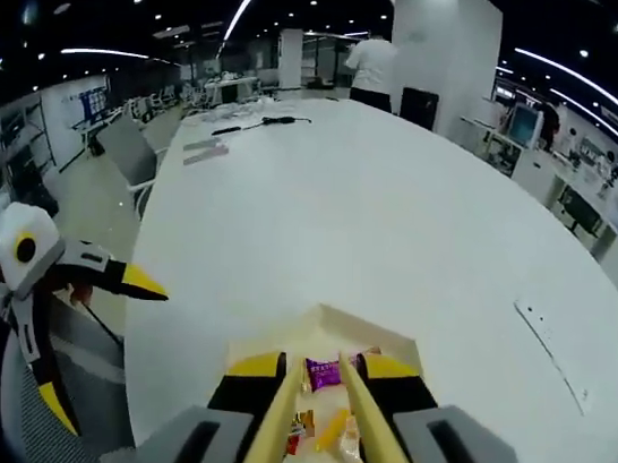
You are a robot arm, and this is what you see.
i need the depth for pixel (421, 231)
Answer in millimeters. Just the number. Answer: 407
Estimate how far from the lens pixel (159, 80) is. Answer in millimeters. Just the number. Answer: 4539
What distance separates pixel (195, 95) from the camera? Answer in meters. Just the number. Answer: 4.820
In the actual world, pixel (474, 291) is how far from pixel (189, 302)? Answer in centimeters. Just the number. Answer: 42.3
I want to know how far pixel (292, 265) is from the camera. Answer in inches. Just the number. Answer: 13.4
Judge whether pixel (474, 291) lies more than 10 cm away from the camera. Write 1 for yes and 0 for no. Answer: 1
